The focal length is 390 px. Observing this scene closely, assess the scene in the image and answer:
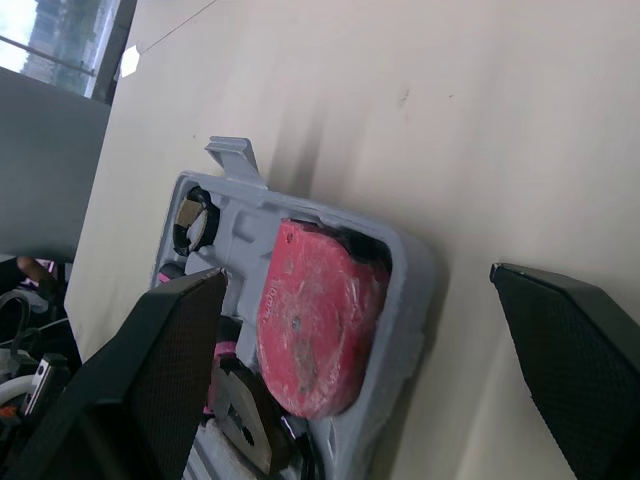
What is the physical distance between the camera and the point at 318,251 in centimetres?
11.8

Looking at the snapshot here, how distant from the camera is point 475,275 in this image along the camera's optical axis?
0.345 ft

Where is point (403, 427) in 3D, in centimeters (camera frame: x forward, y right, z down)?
(11.4, 2.3, 5.3)

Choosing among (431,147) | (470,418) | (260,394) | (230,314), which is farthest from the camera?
(230,314)

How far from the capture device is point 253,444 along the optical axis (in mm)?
139

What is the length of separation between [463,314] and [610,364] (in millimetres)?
44

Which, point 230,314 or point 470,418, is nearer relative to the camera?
point 470,418

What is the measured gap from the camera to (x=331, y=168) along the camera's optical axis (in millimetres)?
163

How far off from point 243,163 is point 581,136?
116 millimetres

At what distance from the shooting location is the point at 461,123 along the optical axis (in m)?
0.117

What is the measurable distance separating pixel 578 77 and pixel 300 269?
8.9 cm

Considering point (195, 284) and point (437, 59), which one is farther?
point (437, 59)

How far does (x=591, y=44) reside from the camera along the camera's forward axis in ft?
0.308

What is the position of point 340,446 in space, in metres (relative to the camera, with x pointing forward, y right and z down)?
(0.104, 0.005, 0.054)

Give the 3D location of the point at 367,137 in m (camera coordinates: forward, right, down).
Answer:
(0.148, 0.017, -0.040)

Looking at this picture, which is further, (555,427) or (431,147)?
(431,147)

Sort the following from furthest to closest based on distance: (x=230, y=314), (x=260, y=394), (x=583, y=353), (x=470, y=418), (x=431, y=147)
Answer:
(x=230, y=314), (x=260, y=394), (x=431, y=147), (x=470, y=418), (x=583, y=353)

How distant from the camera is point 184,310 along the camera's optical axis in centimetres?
7.3

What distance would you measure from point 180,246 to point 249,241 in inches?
2.60

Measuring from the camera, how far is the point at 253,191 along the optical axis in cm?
16.4

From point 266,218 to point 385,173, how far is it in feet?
0.210

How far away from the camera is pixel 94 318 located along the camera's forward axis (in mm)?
434

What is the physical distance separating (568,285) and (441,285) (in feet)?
0.131
